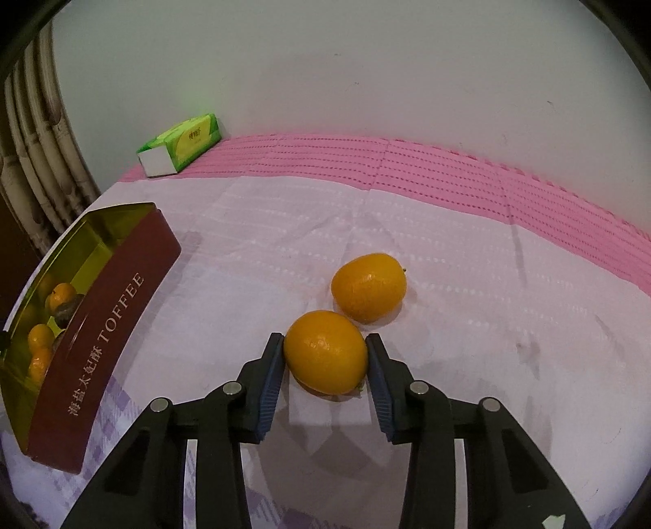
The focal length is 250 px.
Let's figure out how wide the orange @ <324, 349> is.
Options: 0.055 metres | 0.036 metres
0.036 metres
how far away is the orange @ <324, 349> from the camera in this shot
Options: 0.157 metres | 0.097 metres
0.097 metres
